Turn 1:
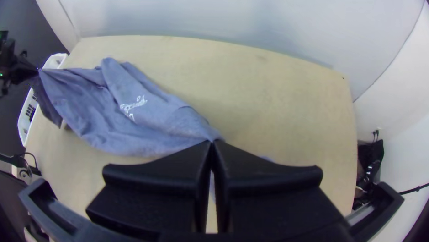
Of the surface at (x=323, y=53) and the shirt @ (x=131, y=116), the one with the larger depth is the surface at (x=323, y=53).
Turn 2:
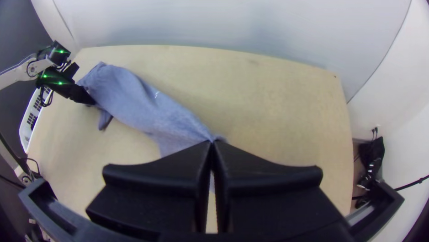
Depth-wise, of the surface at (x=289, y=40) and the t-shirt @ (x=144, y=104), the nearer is the t-shirt @ (x=144, y=104).
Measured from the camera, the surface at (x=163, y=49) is 47.8 centimetres away.
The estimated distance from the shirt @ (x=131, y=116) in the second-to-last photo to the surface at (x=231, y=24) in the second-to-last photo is 44.6 centimetres.
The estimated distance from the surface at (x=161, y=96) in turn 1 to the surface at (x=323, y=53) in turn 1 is 59.1 centimetres.
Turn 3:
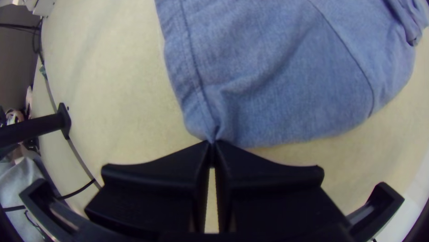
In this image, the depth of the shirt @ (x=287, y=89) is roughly 10.9 centimetres.
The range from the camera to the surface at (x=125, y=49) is 12.9 centimetres.
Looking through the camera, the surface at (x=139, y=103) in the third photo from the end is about 32.6 centimetres away.
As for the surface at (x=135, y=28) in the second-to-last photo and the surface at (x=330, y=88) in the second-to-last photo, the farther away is the surface at (x=135, y=28) in the second-to-last photo.
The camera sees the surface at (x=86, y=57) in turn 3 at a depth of 14.0 centimetres.
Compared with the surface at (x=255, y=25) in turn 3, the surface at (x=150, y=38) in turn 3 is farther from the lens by 2.2 centimetres.
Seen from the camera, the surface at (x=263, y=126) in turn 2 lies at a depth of 34.5 centimetres.
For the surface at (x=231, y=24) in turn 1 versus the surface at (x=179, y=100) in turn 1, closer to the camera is the surface at (x=179, y=100) in turn 1.
